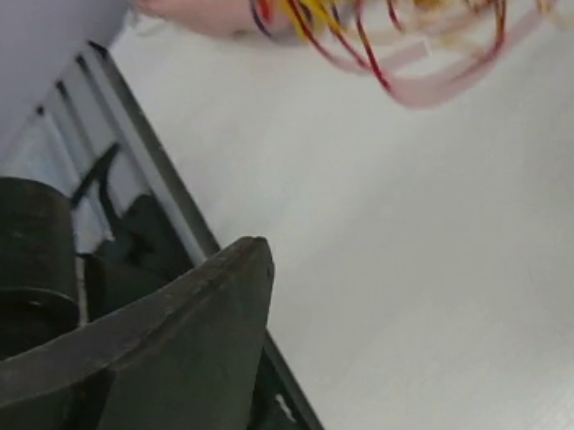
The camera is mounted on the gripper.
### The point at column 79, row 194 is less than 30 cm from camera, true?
No.

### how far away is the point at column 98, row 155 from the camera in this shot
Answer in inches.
22.8 in.

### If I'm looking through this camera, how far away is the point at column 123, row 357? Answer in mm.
90 mm.

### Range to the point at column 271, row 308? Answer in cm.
40.5 cm.

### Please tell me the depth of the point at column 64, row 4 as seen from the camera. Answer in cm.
63.3 cm.

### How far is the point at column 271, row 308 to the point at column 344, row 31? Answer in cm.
17.1 cm.

